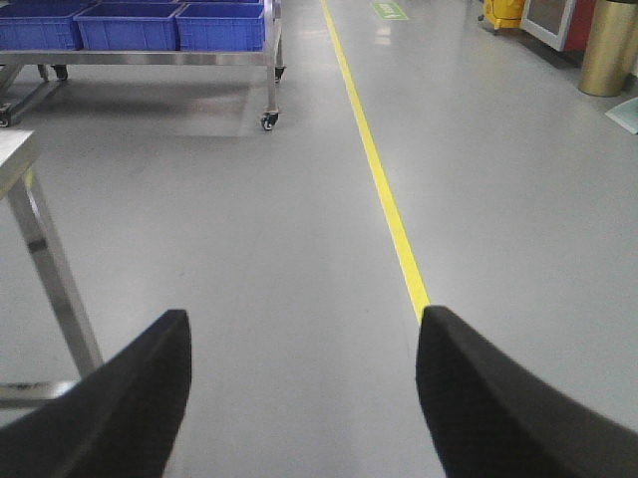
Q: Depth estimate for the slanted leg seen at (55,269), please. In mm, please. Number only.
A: 853
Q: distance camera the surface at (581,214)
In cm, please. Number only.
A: 195.5
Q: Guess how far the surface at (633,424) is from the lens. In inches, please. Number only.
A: 47.0
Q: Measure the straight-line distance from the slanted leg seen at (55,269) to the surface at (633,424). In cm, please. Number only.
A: 133.7
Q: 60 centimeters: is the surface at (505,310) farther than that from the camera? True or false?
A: true
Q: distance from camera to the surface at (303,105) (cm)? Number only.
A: 286.9
